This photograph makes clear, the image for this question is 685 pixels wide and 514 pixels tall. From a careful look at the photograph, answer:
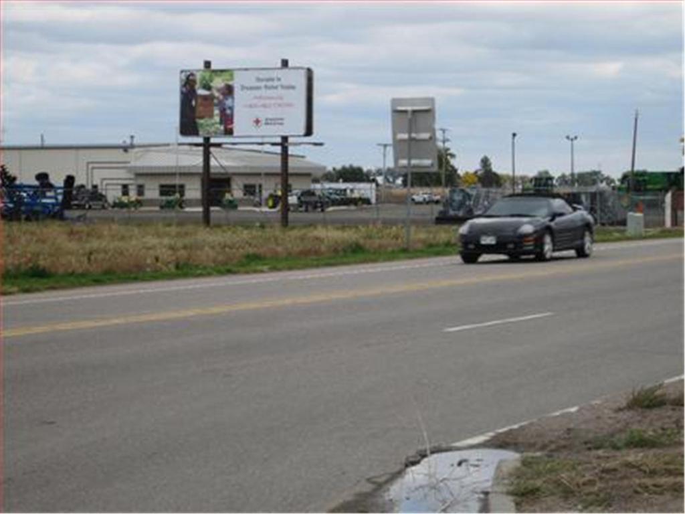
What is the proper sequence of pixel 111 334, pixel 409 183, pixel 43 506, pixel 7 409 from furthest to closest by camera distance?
pixel 409 183 > pixel 111 334 > pixel 7 409 > pixel 43 506

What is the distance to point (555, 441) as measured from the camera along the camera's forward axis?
25.6ft

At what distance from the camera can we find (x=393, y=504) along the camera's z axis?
6570mm

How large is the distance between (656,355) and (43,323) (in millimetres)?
7432

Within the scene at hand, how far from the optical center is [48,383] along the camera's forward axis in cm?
1016

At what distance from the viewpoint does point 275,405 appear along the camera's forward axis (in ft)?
30.2

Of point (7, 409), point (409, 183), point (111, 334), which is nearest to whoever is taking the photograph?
point (7, 409)

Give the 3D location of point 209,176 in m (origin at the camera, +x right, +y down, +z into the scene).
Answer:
(-5.70, -3.44, 50.19)

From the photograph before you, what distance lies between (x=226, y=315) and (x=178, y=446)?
304 inches

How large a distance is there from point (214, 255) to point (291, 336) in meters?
14.5

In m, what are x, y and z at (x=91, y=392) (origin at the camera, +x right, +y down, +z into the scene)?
(-2.08, 1.12, 9.74)

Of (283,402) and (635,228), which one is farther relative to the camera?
(635,228)

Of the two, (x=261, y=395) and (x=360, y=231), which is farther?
(x=360, y=231)

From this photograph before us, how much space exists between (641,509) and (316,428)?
3.00 m

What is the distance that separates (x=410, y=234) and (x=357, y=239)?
2232mm

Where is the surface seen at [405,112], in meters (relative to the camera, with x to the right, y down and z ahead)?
(1.72, -3.97, 32.22)

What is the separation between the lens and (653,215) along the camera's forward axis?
61469mm

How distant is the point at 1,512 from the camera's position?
635cm

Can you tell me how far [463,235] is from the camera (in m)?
26.1

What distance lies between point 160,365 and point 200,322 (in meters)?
3.52

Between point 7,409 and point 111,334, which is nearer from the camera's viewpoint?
point 7,409

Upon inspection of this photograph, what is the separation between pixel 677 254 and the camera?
97.8 ft

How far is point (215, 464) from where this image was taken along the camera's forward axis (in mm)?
7352
